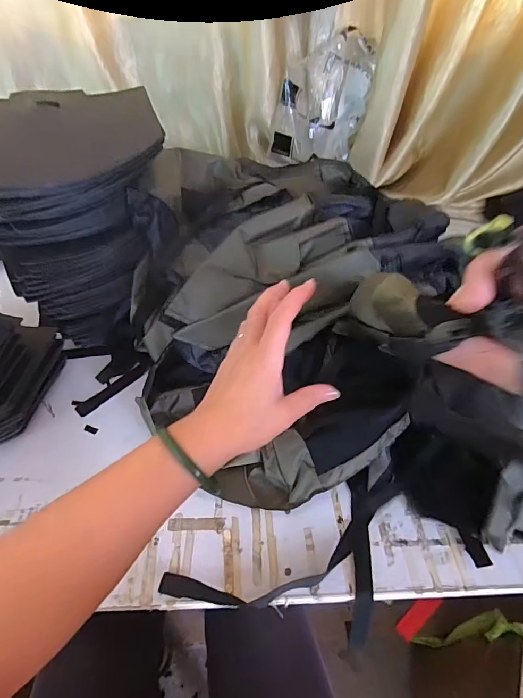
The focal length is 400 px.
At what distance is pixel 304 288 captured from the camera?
337 mm

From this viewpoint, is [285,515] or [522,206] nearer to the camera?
[285,515]

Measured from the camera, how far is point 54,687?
45.3 cm

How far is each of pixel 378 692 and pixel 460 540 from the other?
0.699 meters

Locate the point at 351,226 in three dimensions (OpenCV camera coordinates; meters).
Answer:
(0.128, -0.174, 0.573)

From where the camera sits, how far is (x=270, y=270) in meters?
0.527

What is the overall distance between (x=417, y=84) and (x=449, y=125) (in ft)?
0.458

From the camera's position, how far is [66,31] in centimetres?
72.4

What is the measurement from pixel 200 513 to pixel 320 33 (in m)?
0.846

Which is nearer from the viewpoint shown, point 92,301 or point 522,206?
point 92,301

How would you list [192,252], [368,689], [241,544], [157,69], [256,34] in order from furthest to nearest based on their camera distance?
[368,689] → [157,69] → [256,34] → [192,252] → [241,544]

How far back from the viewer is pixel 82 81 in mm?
791

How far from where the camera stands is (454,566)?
19.04 inches

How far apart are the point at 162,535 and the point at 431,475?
0.350 meters

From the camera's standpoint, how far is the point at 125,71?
782 millimetres

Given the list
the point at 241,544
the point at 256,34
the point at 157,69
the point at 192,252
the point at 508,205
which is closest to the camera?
the point at 241,544

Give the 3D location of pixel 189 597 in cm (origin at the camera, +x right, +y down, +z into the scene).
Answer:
(-7.9, 27.4, 44.4)

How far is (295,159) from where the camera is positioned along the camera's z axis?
0.832 meters

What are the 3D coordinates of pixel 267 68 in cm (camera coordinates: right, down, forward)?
(1.1, -51.6, 74.1)

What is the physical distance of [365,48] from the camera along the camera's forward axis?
0.763 metres

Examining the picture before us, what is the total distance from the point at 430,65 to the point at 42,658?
3.225 ft

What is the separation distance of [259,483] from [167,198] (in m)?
0.399
